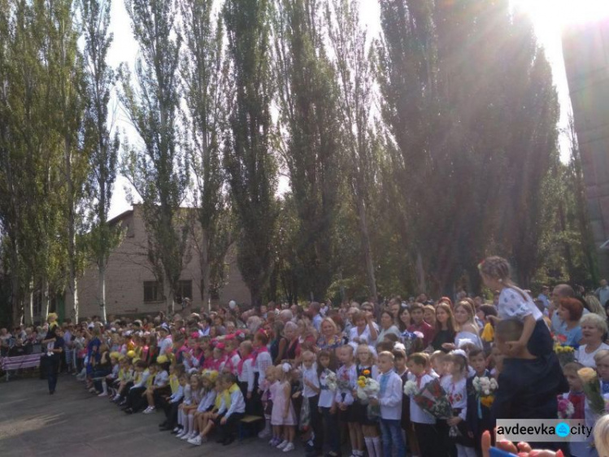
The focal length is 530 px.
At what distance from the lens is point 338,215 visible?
60.4 ft

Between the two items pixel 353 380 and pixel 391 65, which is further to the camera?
pixel 391 65

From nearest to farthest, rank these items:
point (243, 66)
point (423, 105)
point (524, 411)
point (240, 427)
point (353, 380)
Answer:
point (524, 411) → point (353, 380) → point (240, 427) → point (423, 105) → point (243, 66)

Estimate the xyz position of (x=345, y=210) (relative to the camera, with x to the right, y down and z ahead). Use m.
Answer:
(1.59, -0.71, 20.74)

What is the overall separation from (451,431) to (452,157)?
11.4 m

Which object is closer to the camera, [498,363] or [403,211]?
[498,363]

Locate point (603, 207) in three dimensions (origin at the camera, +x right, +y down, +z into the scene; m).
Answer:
(7.09, -0.49, 12.60)

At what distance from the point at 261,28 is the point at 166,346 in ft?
41.7

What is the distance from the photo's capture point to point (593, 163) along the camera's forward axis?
41.7 ft

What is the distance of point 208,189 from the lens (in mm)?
19154

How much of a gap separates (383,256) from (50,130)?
14.7 meters

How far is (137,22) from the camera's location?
65.2ft

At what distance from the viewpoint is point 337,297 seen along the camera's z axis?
28142 mm

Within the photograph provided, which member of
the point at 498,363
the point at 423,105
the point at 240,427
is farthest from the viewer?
the point at 423,105

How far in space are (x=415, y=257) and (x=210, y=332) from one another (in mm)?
9552

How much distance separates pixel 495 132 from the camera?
15.6 meters

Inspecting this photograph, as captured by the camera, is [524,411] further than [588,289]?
No

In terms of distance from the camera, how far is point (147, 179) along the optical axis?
19183mm

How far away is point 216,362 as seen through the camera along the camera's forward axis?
899 cm

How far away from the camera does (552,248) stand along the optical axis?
19054 millimetres

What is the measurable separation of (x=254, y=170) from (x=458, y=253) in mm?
7334

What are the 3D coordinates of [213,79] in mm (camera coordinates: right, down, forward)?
(-3375, -5530, 19685)

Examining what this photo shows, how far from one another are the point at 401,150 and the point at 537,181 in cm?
457
